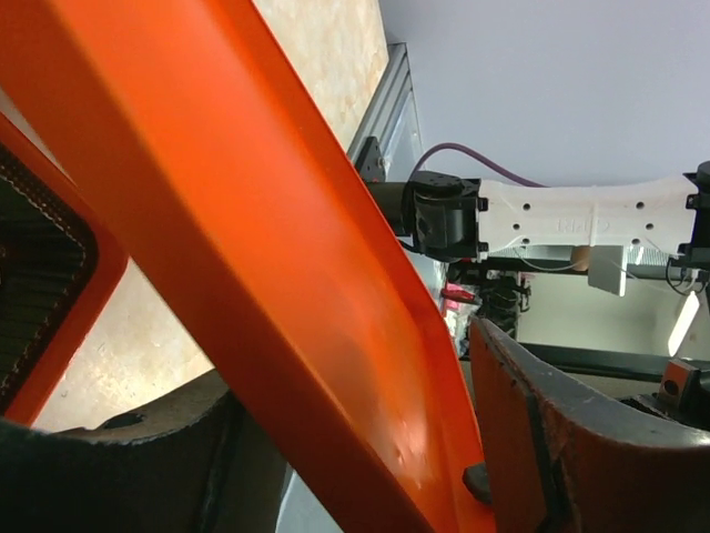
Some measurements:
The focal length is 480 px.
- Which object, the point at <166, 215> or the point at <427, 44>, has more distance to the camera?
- the point at <427, 44>
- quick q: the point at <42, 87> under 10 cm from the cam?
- yes
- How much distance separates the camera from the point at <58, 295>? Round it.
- about 18 cm
